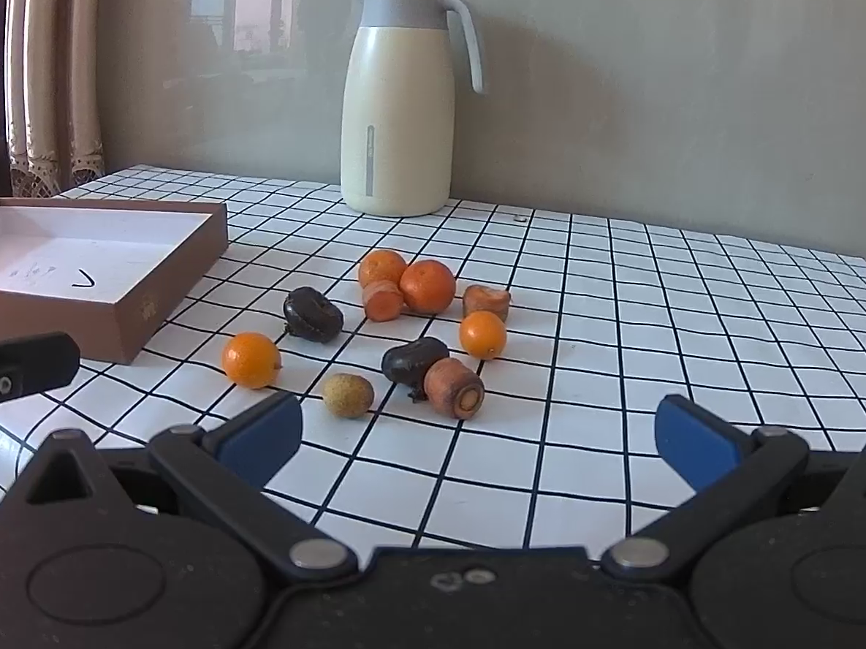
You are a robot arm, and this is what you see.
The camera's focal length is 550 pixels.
If the column index for the cream thermos jug were accidentally copied from the orange seen at column 252, row 361, would it be too small or too large, with columns numbered left to right?

too small

Someone ordered these by distance from the lens, farthest first: the dark fruit seen at column 313, row 319, then the cream thermos jug. Is that correct or wrong?

wrong

If a scanner swept across the photo starting from its right edge, which would it reach first, the orange seen at column 252, row 361 or the cream thermos jug?

the cream thermos jug

Taking image rows numbered from the top, is the row of the orange seen at column 252, row 361 minus the row of the cream thermos jug negative or positive?

positive

If you ran a tape measure from the lens to each object, which of the orange seen at column 252, row 361 or the cream thermos jug would give the larger reading?

the cream thermos jug

